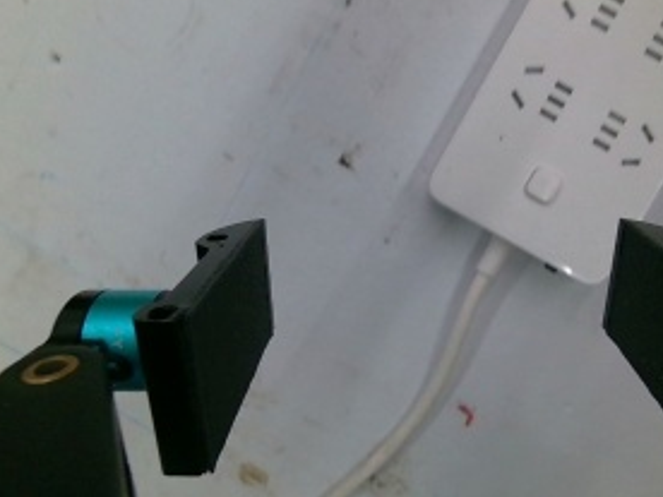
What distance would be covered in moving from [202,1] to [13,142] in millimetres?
120

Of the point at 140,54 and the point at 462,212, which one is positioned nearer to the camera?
the point at 462,212

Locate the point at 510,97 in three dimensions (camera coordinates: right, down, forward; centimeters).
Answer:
(7.4, -6.2, 20.8)

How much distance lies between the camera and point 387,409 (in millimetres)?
252

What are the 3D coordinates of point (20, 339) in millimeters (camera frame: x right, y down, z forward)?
(-158, 47, 288)

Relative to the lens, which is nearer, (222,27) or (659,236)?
(659,236)

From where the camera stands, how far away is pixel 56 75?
0.908ft

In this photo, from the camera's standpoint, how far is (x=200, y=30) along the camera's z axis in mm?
262

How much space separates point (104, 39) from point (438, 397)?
0.785 ft

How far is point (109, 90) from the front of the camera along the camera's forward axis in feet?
0.89

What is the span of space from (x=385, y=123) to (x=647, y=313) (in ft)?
0.56

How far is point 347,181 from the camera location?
9.89 inches

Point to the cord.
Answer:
(450,358)

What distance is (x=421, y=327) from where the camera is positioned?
24.7 centimetres

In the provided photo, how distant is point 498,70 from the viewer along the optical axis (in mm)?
208

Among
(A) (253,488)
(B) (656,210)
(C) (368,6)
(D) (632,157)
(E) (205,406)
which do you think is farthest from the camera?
(A) (253,488)

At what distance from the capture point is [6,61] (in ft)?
0.92

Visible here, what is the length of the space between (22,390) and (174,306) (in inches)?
0.82
